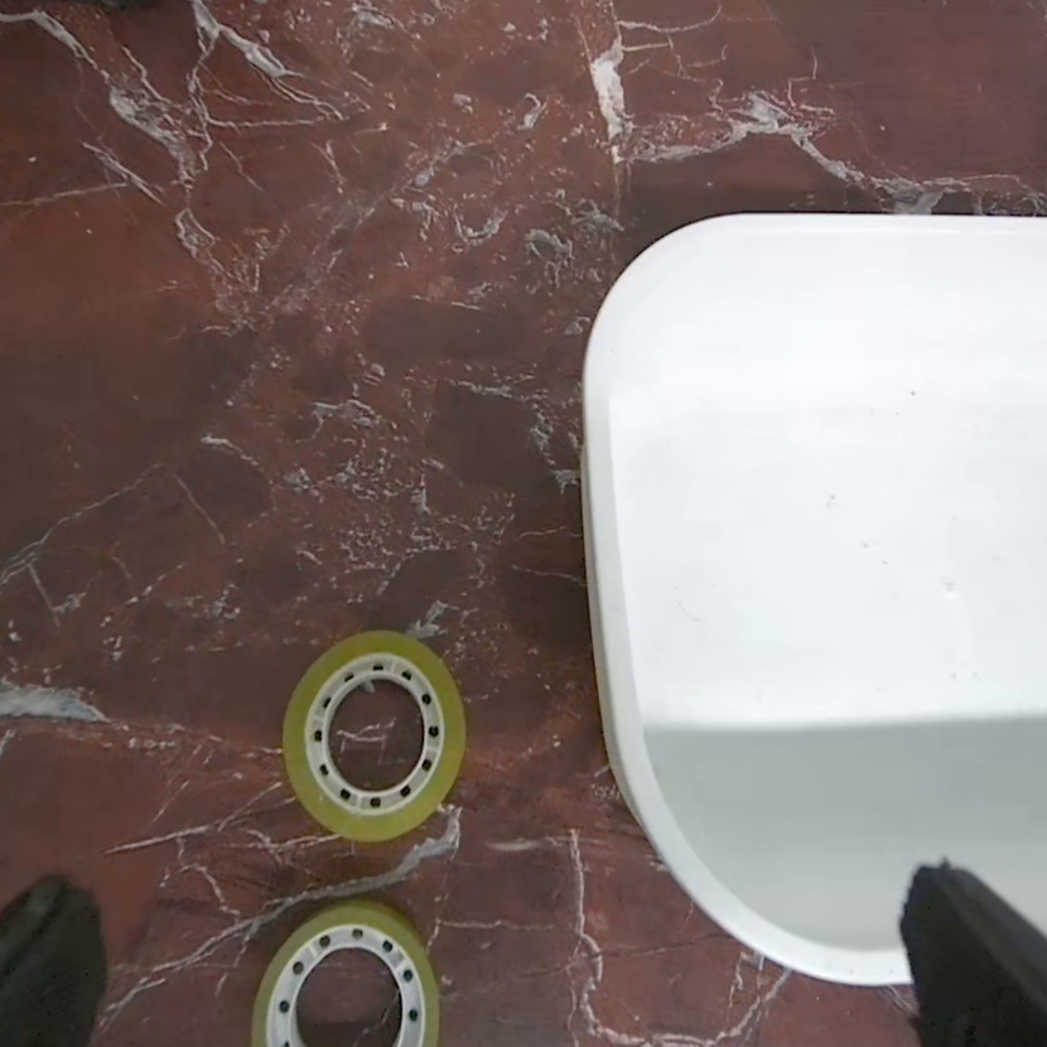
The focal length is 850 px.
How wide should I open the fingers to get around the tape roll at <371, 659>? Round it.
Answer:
5 centimetres
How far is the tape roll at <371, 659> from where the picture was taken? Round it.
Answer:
22 centimetres
